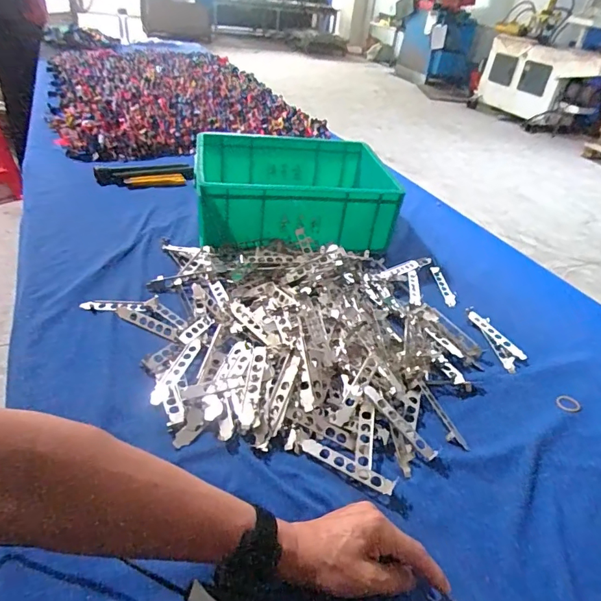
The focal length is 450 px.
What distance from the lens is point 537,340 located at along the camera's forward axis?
2.589ft

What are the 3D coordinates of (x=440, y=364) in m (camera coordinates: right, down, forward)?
(0.212, 0.097, 0.683)

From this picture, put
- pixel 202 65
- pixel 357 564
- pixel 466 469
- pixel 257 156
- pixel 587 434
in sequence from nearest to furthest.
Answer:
pixel 357 564 < pixel 466 469 < pixel 587 434 < pixel 257 156 < pixel 202 65

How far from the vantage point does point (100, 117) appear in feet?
4.683

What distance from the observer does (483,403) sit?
25.24 inches

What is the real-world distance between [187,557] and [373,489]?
0.729 feet

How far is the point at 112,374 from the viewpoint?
60.9 cm

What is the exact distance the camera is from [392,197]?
2.971 ft

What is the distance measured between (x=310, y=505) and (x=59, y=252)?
667mm

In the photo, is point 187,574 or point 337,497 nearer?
point 187,574

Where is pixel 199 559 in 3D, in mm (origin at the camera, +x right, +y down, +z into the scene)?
(-83, 214, 372)

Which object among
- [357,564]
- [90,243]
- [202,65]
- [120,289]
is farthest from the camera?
[202,65]

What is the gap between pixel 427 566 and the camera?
1.308 ft

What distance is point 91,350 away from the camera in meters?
0.648

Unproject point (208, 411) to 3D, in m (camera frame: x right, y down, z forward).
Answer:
(-0.114, 0.138, 0.559)

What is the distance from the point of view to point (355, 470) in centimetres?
51.9

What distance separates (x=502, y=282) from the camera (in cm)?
92.4

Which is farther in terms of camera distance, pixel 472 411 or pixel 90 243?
pixel 90 243

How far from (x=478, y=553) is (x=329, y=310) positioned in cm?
36.7

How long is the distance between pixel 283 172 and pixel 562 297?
696 millimetres

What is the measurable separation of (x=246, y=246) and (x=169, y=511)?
24.37 inches

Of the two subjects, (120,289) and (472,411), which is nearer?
(472,411)

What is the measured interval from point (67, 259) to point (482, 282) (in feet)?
2.629
